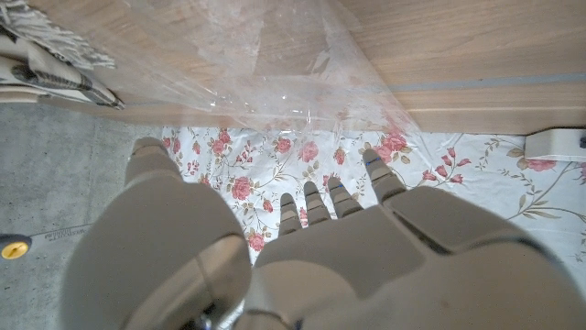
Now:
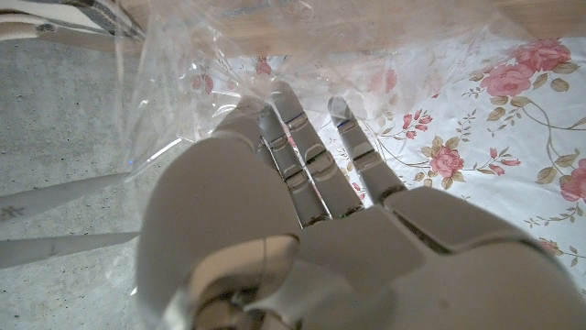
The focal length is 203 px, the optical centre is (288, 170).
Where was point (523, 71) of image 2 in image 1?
[386, 150]
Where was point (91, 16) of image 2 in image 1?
[85, 95]
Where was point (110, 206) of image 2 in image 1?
[46, 257]
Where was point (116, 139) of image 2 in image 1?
[75, 188]
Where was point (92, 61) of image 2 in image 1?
[71, 120]
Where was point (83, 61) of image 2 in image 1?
[64, 119]
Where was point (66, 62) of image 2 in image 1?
[47, 119]
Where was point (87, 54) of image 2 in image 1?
[69, 114]
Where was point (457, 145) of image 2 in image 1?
[357, 198]
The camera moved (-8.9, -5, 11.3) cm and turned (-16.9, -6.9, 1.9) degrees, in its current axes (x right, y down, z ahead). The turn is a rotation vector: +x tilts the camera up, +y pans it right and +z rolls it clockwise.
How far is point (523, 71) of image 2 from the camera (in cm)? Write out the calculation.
In image 1: (386, 150)
Lens distortion: small, but non-square pixels can throw off triangulation
Estimated depth ≈ 35.0 cm
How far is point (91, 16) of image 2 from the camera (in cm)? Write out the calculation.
In image 1: (85, 95)
Lens distortion: small, but non-square pixels can throw off triangulation
Estimated depth ≈ 28.2 cm
